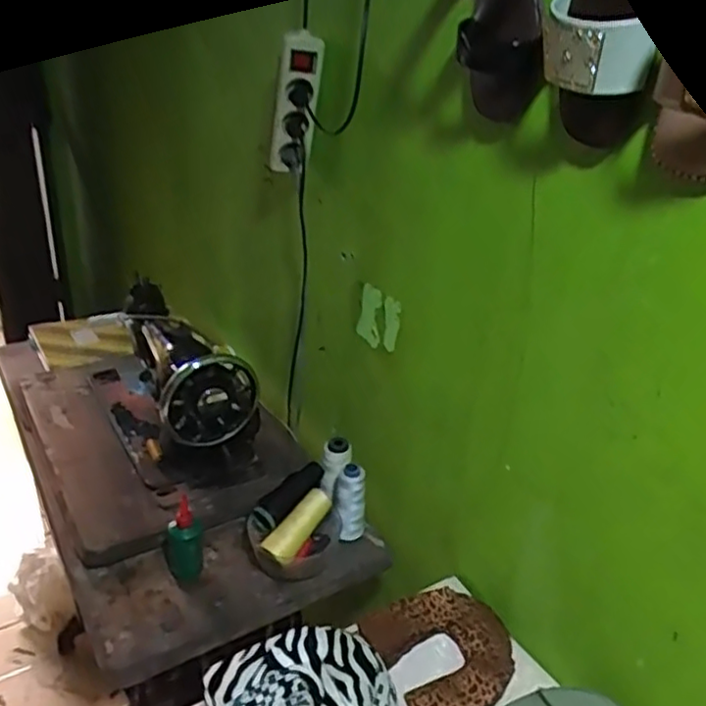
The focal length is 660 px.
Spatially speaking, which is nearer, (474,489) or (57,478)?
(474,489)

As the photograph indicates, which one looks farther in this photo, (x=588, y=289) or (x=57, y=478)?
(x=57, y=478)

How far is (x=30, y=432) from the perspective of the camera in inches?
43.20

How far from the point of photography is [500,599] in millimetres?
806

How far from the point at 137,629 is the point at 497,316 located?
0.549m

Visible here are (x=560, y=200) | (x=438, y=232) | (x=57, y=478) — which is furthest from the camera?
(x=57, y=478)

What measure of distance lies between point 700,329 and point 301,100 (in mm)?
551

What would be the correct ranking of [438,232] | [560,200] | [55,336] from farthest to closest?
[55,336]
[438,232]
[560,200]

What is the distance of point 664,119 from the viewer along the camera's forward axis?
482mm

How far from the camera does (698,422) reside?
0.538 m

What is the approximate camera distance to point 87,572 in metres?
0.854

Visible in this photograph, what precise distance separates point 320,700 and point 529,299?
1.469 ft

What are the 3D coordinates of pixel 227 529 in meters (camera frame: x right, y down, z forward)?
(-0.176, 0.248, 0.935)

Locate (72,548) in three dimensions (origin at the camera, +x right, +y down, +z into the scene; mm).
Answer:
(-369, 257, 871)

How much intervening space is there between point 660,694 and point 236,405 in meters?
0.610

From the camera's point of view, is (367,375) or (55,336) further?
(55,336)

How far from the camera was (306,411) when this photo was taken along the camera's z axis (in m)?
1.136

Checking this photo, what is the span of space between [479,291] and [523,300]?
0.078 m

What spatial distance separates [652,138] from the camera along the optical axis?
502 mm

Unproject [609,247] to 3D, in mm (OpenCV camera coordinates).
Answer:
(220, -90, 568)

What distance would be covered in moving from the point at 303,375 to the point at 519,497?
0.477 metres

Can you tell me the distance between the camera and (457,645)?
76.8 cm

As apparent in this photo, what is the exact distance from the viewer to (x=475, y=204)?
0.696m
